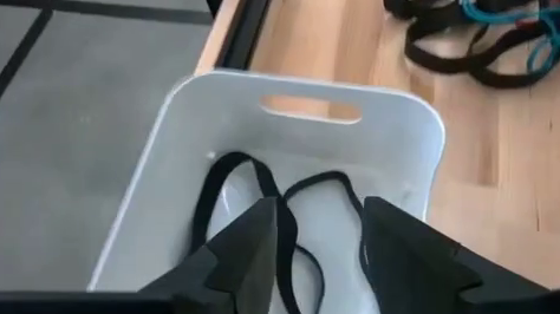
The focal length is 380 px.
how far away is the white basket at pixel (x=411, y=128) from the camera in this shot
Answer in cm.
19.1 cm.
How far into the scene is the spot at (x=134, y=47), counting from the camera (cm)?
150.4 cm.
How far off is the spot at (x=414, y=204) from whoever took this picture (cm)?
21.7 cm.
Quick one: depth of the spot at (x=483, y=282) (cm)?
6.0 cm.
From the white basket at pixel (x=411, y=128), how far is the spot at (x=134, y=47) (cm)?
151.8 cm.
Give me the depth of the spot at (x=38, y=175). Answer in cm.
133.0 cm.
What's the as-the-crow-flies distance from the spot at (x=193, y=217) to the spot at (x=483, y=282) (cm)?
20.0 cm.
